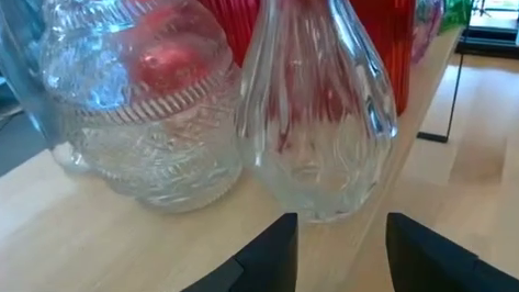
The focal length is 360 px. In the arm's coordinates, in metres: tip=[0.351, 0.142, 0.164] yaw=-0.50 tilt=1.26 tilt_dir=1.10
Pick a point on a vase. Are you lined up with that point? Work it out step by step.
Vase: pixel (316, 112)
Where the gripper would land if lowered straight down: (344, 279)
Error right in the image ~ -0.005 m
Error up in the image ~ 0.029 m
Image right, in the arm's axes = (cos(yaw), sin(yaw)) = (cos(-0.50), sin(-0.50)) = (0.878, -0.479)
Image up, in the arm's axes = (-sin(yaw), cos(yaw)) = (0.479, 0.878)
Move = error right * image right + error up * image up = -0.005 * (0.878, -0.479) + 0.029 * (0.479, 0.878) = (0.010, 0.028) m
Target = tip + move = (0.351, 0.142) + (0.010, 0.028) = (0.361, 0.170) m
Distance to move = sqrt(0.010**2 + 0.028**2) = 0.030 m
Lined up (within 0.02 m)? 0.030 >= 0.02, so no
